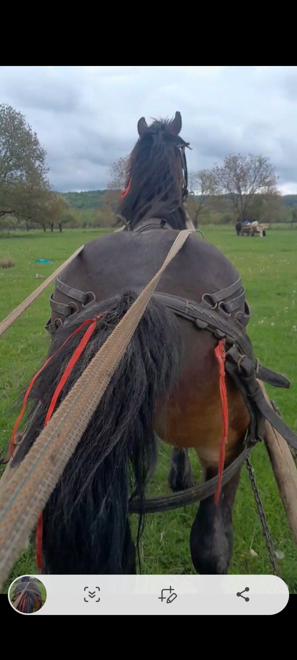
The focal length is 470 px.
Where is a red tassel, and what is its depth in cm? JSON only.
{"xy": [51, 409], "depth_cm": 112.7}
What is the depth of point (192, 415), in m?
1.566
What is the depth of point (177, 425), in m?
1.581
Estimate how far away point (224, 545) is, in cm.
180.4
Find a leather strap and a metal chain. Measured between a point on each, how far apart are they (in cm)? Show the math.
Leather strap: pixel (189, 492), depth ≈ 158.8 cm
Metal chain: pixel (262, 519), depth ≈ 168.6 cm
Difference in the image plane ≈ 30.3 cm
Depth difference = 168.6 − 158.8 = 9.8 cm
Distance = √(difference in the image plane² + depth difference²) = √(30.3² + 9.8²) = 31.8 cm
